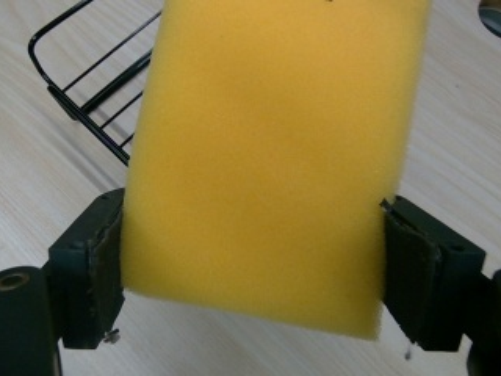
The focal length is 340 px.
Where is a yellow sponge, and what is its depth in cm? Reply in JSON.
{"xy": [270, 151], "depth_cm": 8.7}
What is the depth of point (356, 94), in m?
0.087
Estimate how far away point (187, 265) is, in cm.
8.6
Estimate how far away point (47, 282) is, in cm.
6.6
